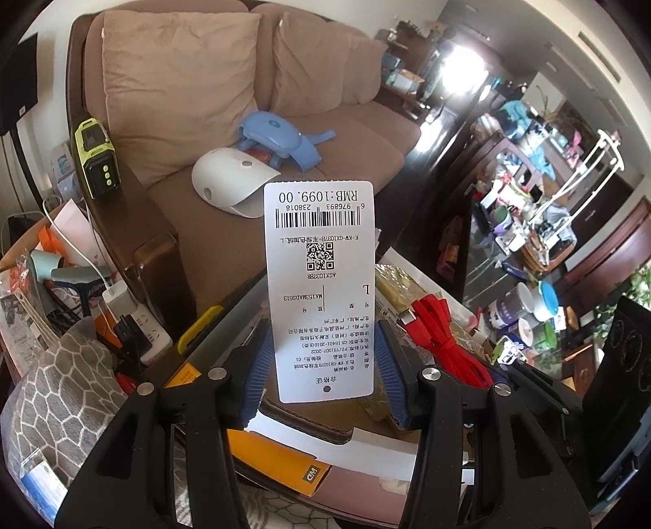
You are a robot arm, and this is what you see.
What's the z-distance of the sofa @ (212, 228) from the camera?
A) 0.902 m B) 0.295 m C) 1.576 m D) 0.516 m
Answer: D
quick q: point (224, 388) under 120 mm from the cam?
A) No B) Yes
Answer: B
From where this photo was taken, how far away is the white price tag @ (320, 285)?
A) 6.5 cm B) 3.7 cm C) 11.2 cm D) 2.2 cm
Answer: C
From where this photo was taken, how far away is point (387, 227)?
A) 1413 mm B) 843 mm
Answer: A
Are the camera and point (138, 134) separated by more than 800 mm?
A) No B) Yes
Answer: A
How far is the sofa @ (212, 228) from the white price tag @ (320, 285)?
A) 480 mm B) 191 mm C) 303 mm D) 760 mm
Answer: A
